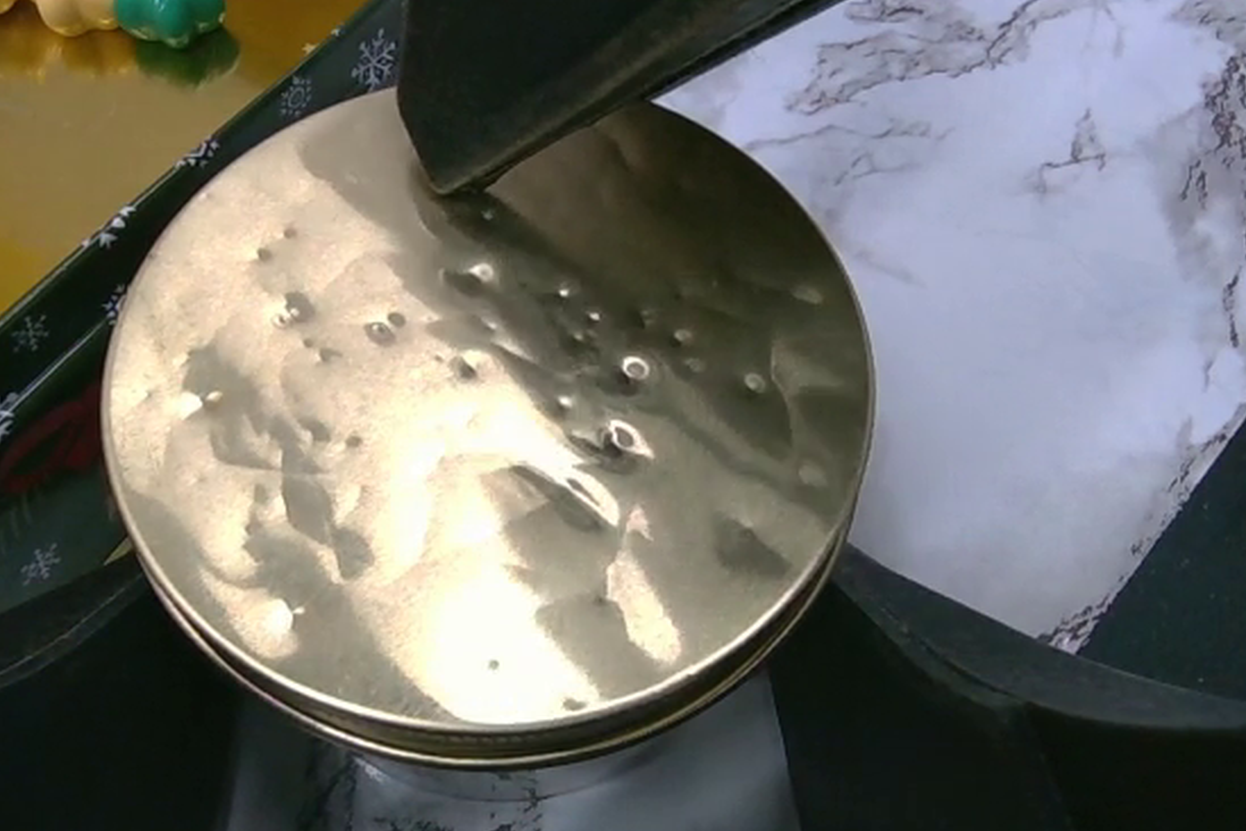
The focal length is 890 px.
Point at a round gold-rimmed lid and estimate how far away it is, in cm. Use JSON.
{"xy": [480, 464], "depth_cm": 8.8}
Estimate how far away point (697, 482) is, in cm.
8.8
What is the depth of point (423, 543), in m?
0.084
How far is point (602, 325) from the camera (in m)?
0.096
